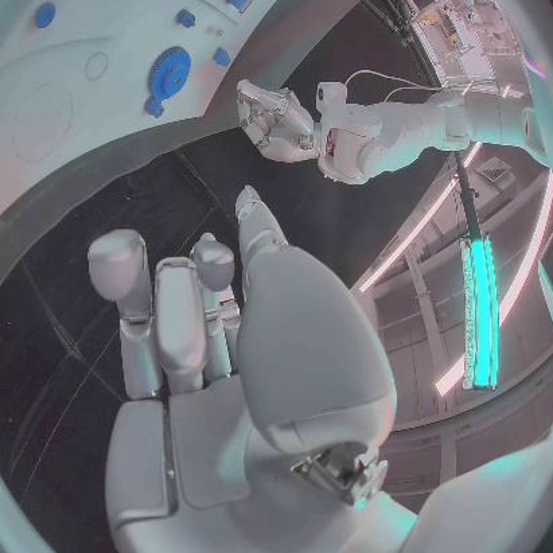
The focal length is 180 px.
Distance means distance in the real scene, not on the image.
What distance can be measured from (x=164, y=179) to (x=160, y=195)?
0.07m

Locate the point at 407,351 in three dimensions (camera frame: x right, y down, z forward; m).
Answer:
(2.021, 0.944, 2.326)

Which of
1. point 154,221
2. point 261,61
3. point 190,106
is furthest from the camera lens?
point 154,221

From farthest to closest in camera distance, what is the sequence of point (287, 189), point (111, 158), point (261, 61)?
point (287, 189), point (261, 61), point (111, 158)

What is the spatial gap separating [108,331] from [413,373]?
3258mm

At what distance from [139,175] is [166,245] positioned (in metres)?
0.29

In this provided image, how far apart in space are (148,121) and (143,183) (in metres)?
0.62

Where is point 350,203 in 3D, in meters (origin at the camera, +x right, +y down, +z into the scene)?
(0.483, -0.370, 1.085)

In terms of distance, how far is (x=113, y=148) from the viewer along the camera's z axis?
0.515 feet

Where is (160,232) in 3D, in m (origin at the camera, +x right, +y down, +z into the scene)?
(-0.518, -0.157, 0.699)

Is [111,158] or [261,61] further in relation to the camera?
[261,61]

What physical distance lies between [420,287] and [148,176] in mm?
3037

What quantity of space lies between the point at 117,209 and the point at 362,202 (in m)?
1.34

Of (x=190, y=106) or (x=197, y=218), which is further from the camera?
(x=197, y=218)

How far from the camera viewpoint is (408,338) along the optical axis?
234.3 centimetres

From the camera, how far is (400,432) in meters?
1.19

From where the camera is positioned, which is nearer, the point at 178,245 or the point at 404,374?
the point at 178,245

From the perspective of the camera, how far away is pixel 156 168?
679mm

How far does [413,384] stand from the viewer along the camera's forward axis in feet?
6.72

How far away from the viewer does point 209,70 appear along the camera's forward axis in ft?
0.68

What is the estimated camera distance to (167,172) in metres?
0.73

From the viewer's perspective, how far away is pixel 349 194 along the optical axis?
1.05m

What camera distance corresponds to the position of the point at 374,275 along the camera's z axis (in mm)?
2260
